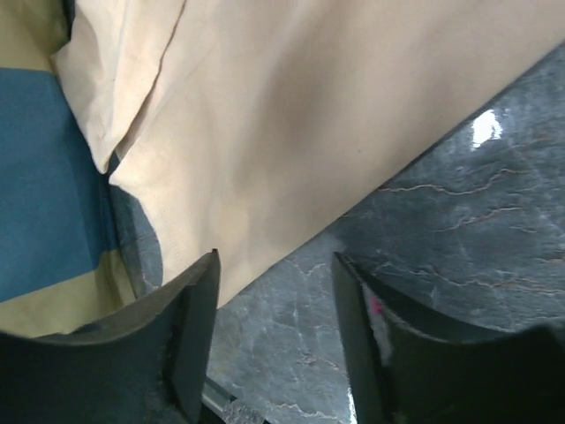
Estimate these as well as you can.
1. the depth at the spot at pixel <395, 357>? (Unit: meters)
Approx. 0.071 meters
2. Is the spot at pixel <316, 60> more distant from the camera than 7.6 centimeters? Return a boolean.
True
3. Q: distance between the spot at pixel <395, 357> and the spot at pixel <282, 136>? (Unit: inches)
Approx. 4.4 inches
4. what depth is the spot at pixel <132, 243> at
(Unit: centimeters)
Approx. 31.6 centimeters
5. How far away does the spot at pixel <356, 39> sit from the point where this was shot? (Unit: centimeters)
Approx. 12.4 centimeters
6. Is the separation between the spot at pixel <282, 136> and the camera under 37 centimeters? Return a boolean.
True
